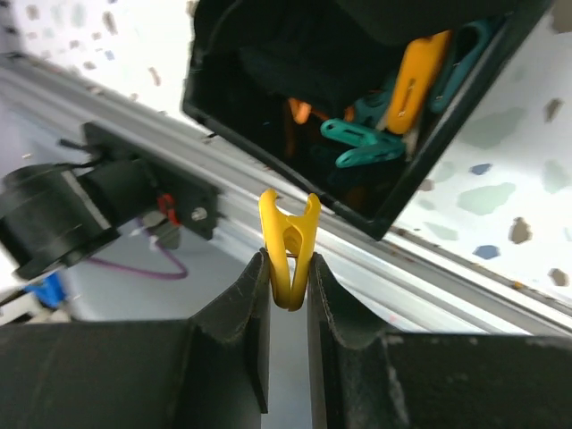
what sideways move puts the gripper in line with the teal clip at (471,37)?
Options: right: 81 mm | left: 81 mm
right: 81 mm
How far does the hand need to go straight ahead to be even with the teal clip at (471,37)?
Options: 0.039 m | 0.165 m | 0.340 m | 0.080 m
0.080 m
